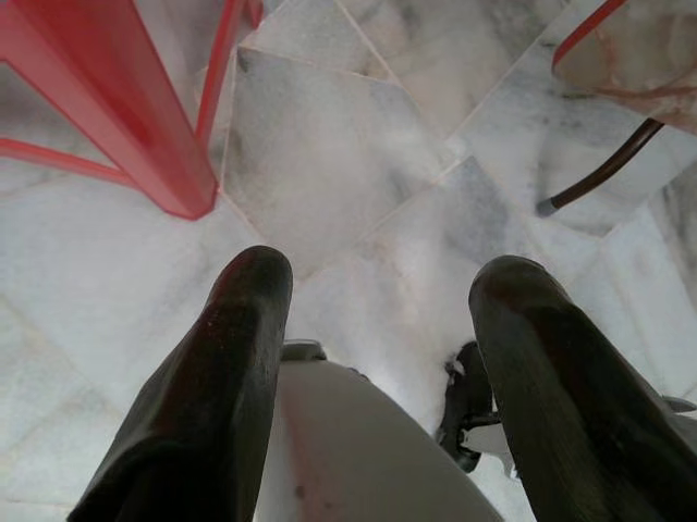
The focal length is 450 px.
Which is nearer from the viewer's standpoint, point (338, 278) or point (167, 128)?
point (167, 128)

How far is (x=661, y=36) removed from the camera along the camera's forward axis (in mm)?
364

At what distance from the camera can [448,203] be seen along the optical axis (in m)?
0.679

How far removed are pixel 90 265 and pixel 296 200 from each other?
0.283 m

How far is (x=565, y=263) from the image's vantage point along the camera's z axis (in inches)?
28.19

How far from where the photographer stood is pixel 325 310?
0.634 metres

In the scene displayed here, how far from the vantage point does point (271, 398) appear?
0.270 feet

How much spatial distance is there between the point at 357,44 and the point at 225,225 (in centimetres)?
33.7

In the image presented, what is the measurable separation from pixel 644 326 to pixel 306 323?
570 mm

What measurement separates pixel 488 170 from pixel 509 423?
2.176 ft

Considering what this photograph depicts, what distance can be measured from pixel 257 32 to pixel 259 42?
0.65 inches

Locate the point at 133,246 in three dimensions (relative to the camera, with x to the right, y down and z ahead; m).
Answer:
(-0.285, -0.022, 0.588)

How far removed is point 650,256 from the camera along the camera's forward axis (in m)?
0.751

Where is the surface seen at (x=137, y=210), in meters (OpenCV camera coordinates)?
(-0.281, -0.069, 0.590)

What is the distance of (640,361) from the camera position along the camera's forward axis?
2.424ft

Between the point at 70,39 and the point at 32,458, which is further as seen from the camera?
the point at 32,458

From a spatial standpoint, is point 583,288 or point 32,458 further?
point 583,288

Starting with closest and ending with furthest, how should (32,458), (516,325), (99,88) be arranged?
(516,325)
(99,88)
(32,458)

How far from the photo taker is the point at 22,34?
8.52 inches

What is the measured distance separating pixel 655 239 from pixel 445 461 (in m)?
0.805

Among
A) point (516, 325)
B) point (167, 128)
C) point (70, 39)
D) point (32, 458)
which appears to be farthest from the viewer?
point (32, 458)

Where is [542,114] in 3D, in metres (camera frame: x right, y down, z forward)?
(0.316, -0.242, 0.720)

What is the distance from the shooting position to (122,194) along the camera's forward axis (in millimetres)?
587
